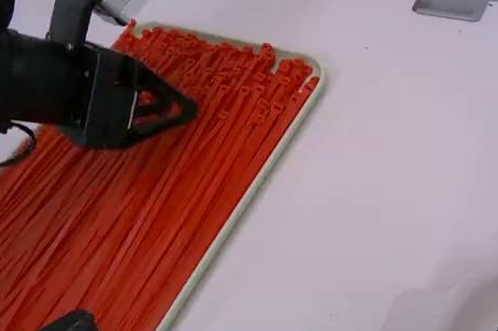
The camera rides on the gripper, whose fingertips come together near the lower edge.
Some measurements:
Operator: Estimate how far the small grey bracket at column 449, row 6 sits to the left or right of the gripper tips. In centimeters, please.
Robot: 14.5 cm right
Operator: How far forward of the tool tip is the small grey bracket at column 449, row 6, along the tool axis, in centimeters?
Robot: around 36.6 cm
